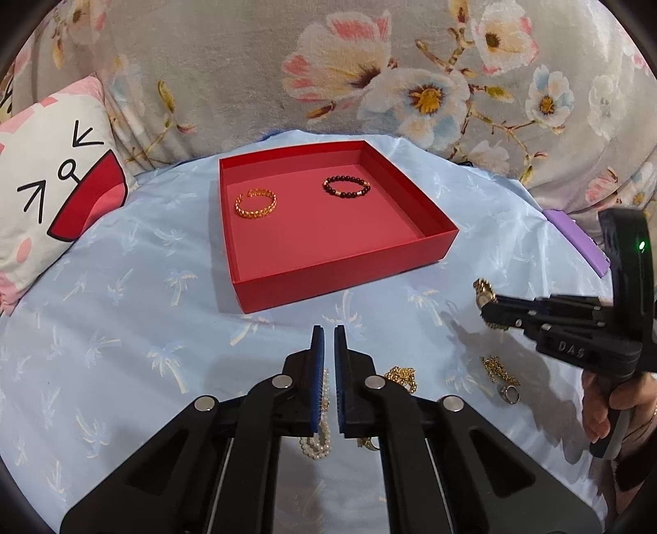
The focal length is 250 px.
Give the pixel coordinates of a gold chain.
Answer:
[400,376]

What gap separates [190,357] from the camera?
183mm

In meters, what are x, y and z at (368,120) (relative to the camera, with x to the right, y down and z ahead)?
(0.075, -0.276, 0.416)

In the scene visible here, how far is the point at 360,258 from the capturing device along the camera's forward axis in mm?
221

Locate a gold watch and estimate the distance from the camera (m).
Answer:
[481,288], 0.200 m

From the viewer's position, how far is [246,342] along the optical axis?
20.1cm

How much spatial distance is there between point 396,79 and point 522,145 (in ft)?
1.135

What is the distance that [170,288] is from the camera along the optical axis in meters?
0.231

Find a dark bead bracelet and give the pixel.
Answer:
(345, 187)

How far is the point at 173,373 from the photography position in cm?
16.8

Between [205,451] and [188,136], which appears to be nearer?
[205,451]

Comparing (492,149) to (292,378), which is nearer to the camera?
(292,378)

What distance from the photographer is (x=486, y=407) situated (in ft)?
0.543

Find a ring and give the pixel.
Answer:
(508,394)

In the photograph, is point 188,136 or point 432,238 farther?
point 188,136

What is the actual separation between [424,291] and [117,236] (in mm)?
423

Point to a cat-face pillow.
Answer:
[61, 185]

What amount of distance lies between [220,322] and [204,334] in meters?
0.019

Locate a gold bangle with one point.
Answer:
(255, 203)

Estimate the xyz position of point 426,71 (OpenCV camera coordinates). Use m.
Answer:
(0.170, -0.338, 0.317)

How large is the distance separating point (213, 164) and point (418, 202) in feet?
1.171

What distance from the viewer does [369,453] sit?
0.469 ft

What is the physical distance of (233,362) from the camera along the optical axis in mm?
187
